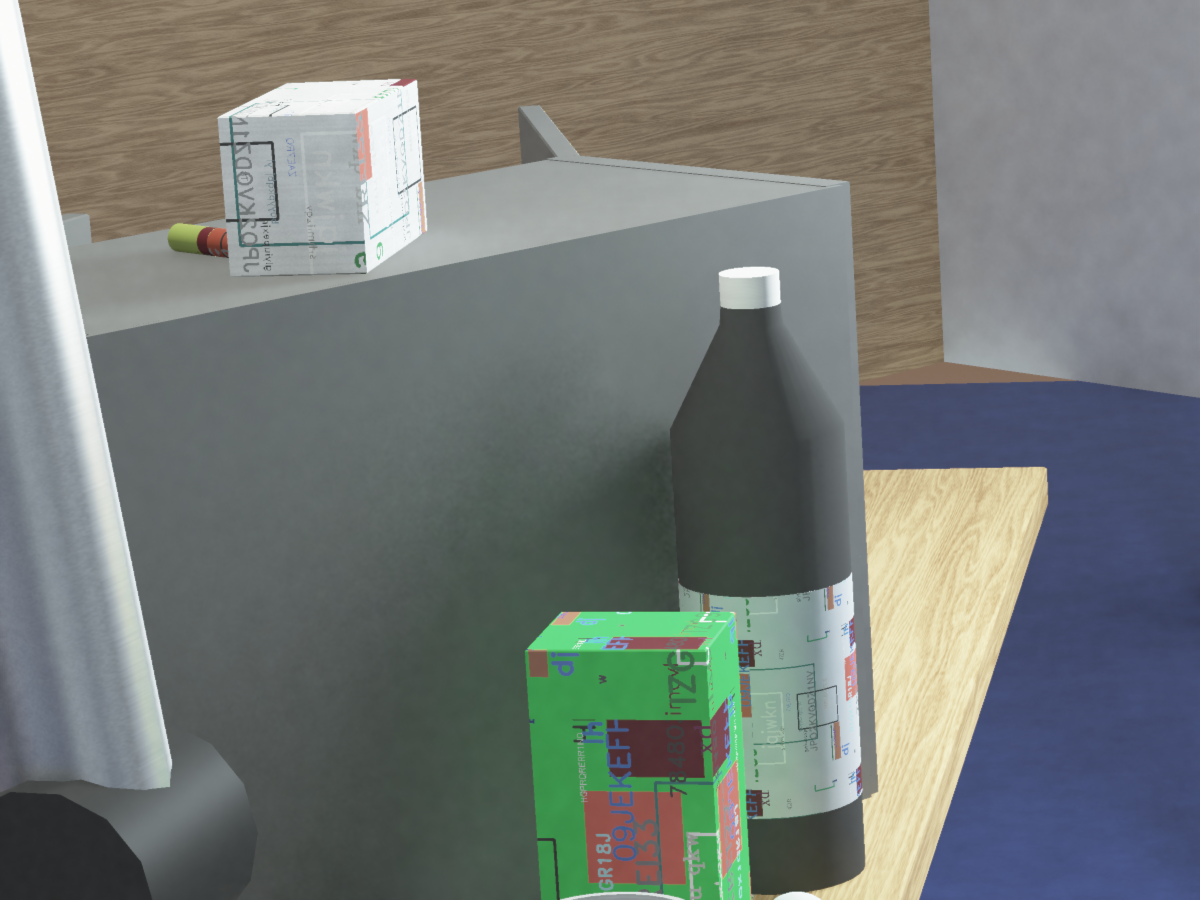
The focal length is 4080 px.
Query: Say the depth of the box at pixel (322, 178).
a. 3.3 metres b. 5.4 metres c. 1.9 metres
Result: c.
Query: Say the depth of pixel (503, 890).
a. 2.0 metres b. 3.3 metres c. 1.3 metres d. 0.8 metres
Result: a.
Query: Say the depth of pixel (579, 714).
a. 1.9 metres b. 6.9 metres c. 3.6 metres
Result: a.
Query: Say the depth of the battery at pixel (198, 240).
a. 0.6 metres b. 1.4 metres c. 2.0 metres d. 0.9 metres
Result: c.
